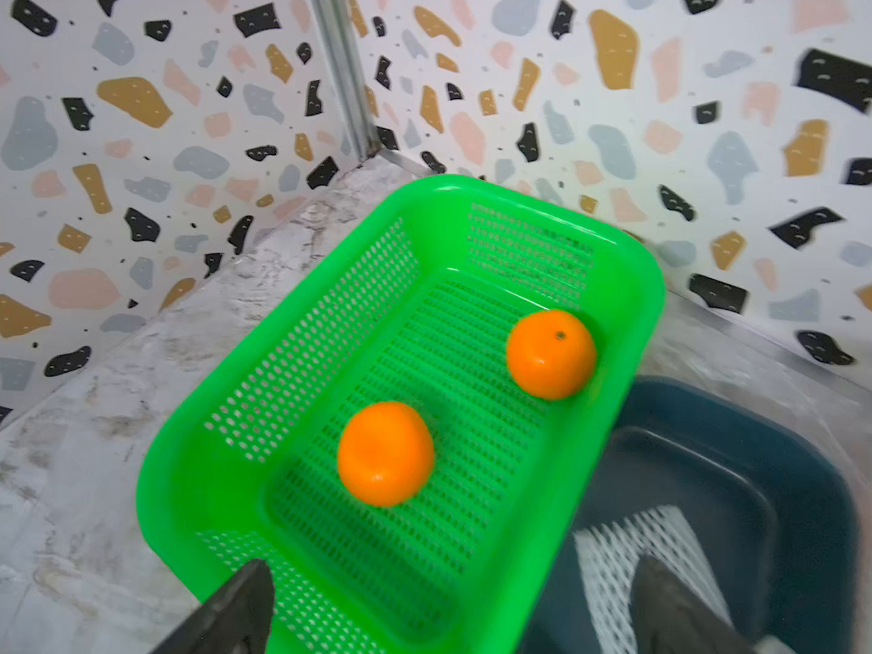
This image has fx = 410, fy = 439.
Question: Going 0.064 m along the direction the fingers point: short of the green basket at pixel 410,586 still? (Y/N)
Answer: Y

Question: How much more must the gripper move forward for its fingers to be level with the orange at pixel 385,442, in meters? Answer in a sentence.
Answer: Ignoring sideways offset, the orange at pixel 385,442 is ahead of the fingertips along the gripper's pointing direction by 0.179 m.

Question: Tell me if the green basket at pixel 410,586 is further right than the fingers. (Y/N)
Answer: N

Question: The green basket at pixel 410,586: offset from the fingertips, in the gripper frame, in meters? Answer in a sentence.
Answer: The fingertips will meet the green basket at pixel 410,586 after a gripper-frame move of 0.034 m to the left, 0.199 m down and 0.138 m forward.

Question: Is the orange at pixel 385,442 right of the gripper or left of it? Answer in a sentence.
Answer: Relative to my fingers, the orange at pixel 385,442 is on my left.

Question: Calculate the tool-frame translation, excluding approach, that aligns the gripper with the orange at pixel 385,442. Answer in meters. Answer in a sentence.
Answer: Aligning the claw with the orange at pixel 385,442 in gripper coordinates takes 0.051 m to the left and 0.106 m down.

